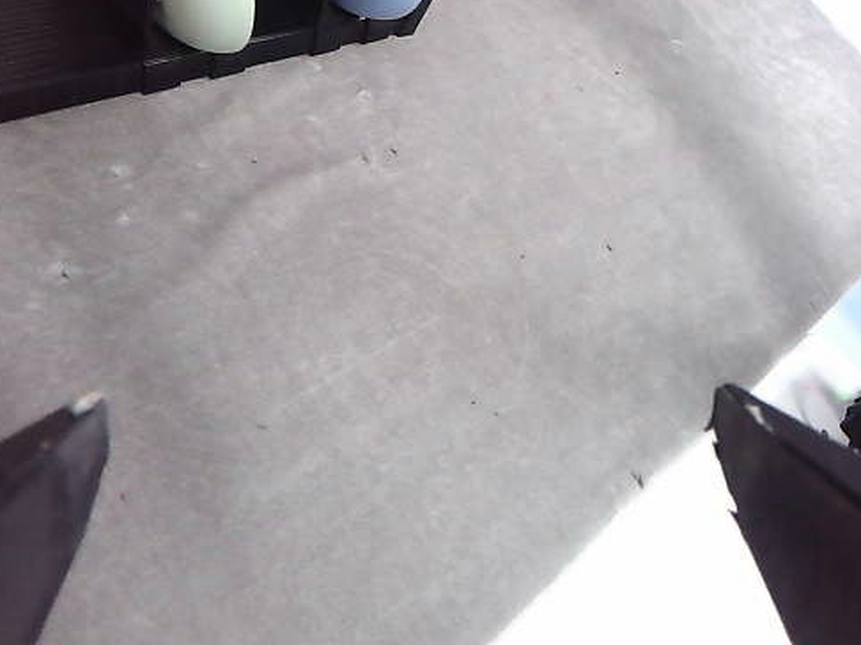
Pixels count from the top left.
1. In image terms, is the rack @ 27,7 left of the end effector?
Yes.
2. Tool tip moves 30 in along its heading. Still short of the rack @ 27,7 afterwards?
No.
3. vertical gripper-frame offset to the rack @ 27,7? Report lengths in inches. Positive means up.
0.9
